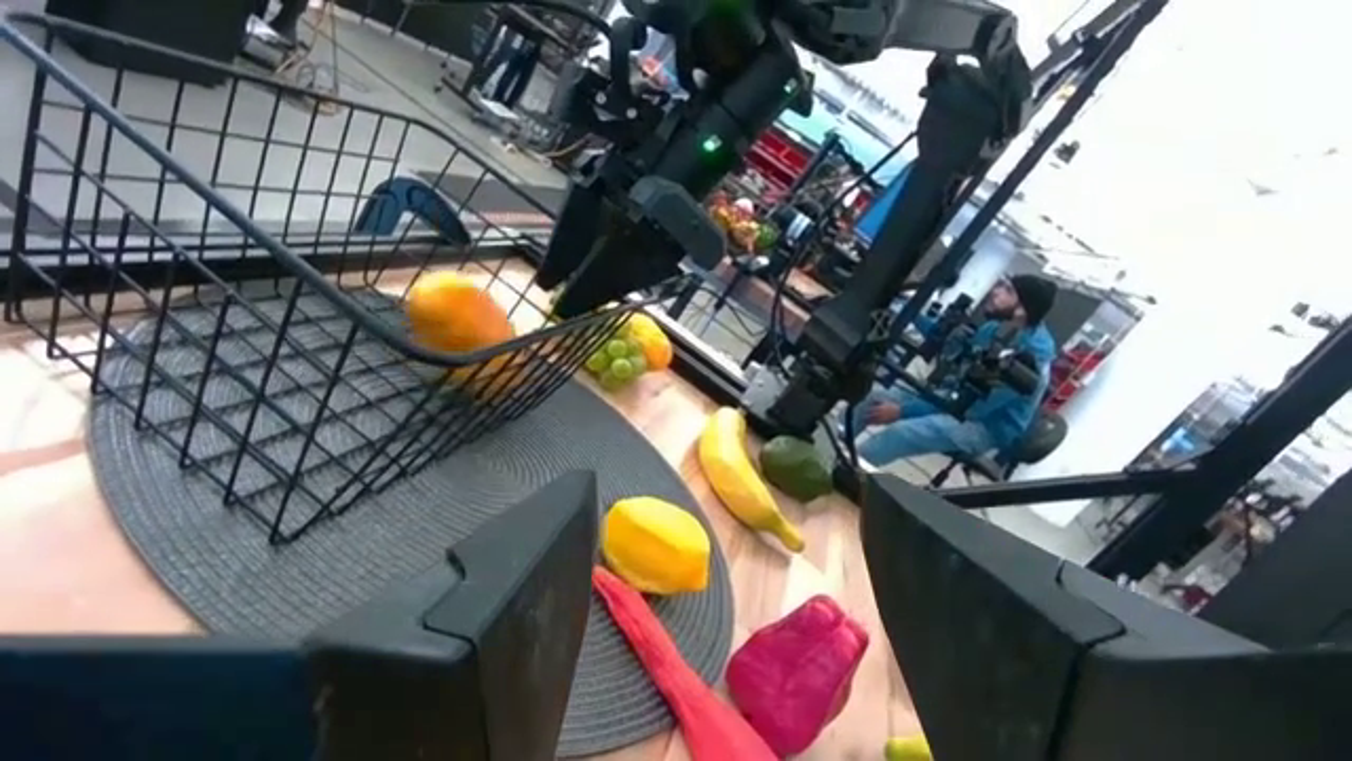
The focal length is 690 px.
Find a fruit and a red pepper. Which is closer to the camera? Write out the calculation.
Fruit: pixel (655, 537), depth: about 39.7 cm
Red pepper: pixel (791, 669), depth: about 36.0 cm
Compare the depths: 36.0 < 39.7
Answer: red pepper
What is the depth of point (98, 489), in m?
0.255
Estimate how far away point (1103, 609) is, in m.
0.064
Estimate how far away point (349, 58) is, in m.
3.531
